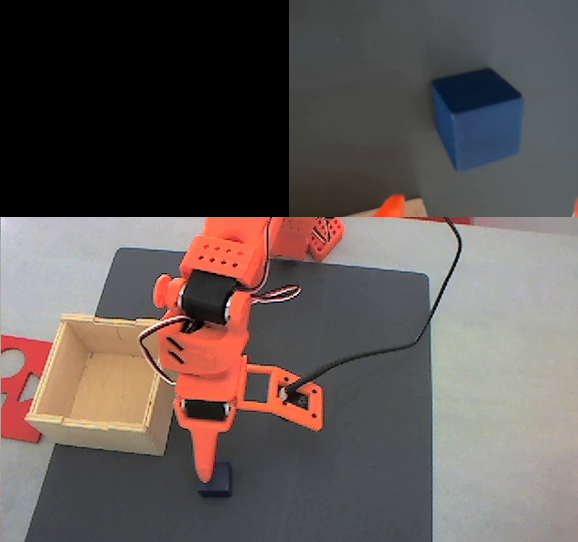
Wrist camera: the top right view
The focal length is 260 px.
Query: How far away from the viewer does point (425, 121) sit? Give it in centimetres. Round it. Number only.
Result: 20
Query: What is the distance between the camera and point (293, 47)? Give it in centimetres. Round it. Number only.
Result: 15
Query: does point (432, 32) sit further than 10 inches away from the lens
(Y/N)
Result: N
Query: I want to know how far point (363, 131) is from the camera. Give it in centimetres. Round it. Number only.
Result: 19
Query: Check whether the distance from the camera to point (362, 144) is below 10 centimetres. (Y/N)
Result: N
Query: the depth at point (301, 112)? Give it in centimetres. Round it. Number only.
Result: 17
